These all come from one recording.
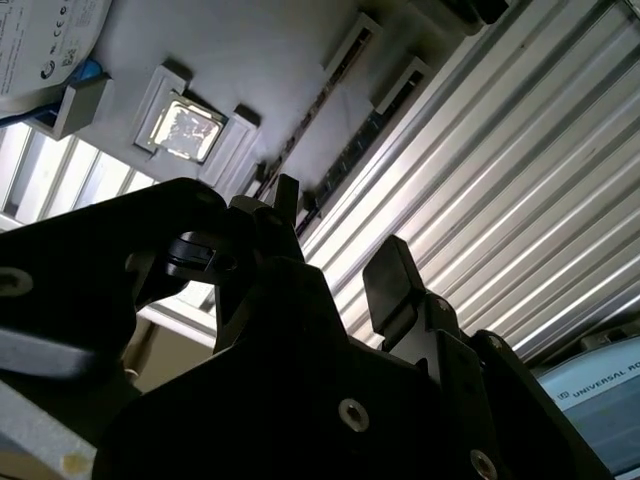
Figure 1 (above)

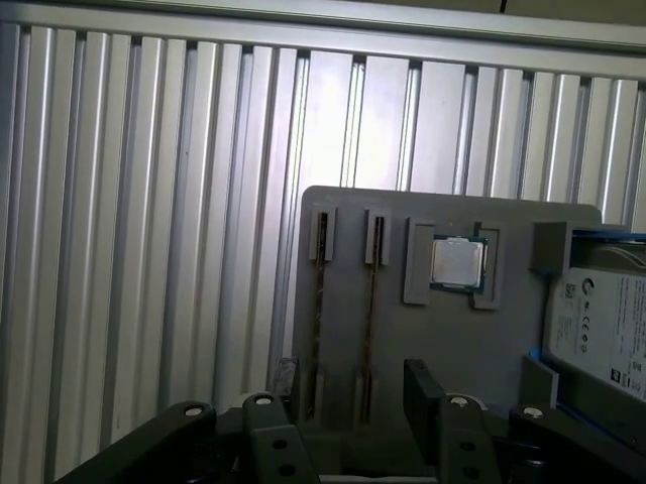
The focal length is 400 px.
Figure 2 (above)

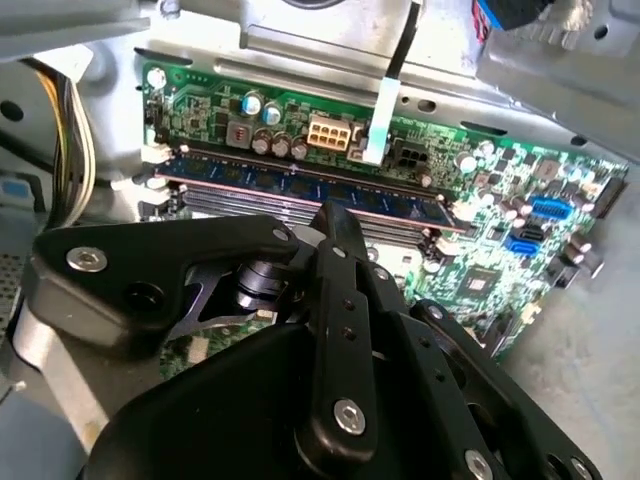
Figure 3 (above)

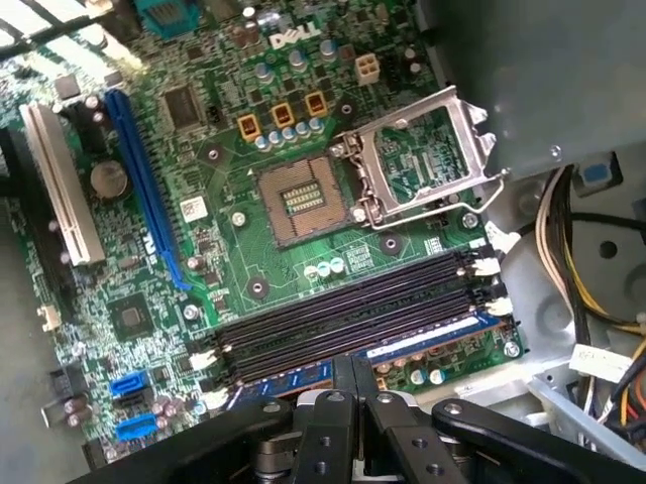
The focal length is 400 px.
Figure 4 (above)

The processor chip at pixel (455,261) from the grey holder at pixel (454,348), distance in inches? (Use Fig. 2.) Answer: 2.4 inches or so.
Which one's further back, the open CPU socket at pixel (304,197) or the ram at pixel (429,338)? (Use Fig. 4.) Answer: The more distant is the open CPU socket.
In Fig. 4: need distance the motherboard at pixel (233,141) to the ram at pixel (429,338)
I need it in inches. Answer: Somewhere around 5.6 inches.
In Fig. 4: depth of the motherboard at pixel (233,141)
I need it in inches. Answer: It's about 8.4 inches away.
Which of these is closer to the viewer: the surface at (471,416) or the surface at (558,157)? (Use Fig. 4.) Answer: That's the surface at (471,416).
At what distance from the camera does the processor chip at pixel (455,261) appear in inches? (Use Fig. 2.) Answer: It's 10.4 inches away.
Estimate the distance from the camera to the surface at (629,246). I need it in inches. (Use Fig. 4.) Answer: 8.6 inches, roughly.
